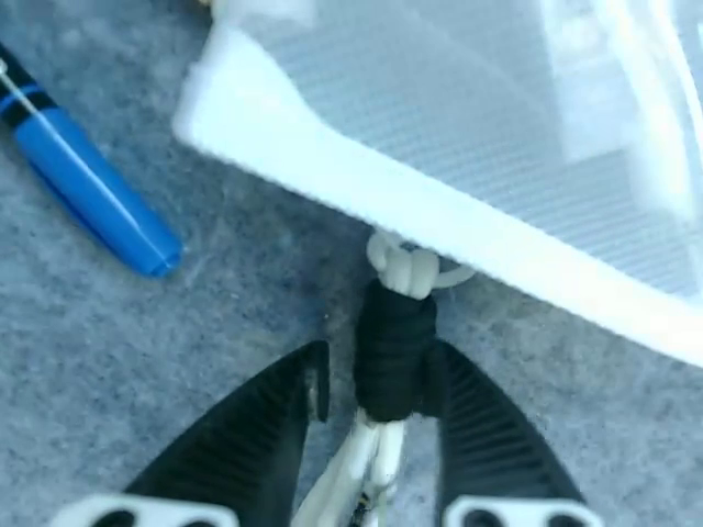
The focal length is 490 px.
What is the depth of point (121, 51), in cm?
10.7
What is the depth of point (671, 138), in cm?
10.6
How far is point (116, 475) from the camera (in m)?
0.131
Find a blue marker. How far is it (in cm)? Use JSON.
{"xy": [59, 150], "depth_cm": 10.2}
